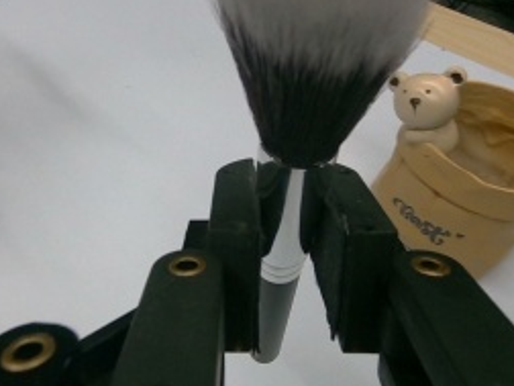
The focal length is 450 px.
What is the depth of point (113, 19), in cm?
44.4
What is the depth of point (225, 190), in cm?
8.9
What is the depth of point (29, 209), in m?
0.287
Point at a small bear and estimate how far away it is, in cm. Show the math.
Position in the image: (425, 90)
Edge pixels: (427, 74), (427, 141)
Apparent size = 141 - 74 = 67 px
Real size ~ 3.0 cm
Depth = focal length * real size / apparent size = 450 * 3.0 / 67 = 20.1 cm
